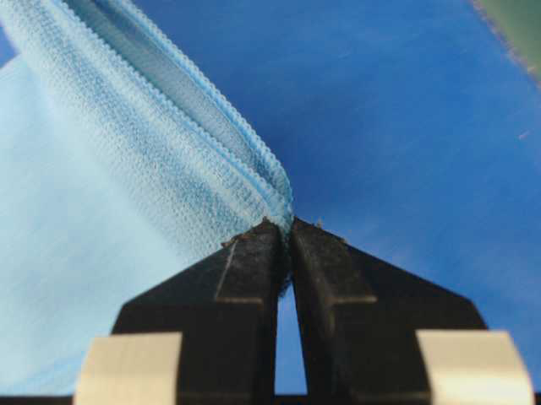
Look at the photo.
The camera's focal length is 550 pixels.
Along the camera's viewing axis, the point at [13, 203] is 22.6 centimetres out.
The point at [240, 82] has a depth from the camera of 26.1 centimetres.
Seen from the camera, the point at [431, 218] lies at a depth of 26.3 centimetres.
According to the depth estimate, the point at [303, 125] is 26.2 centimetres from the camera.
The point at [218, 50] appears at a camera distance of 26.2 centimetres.
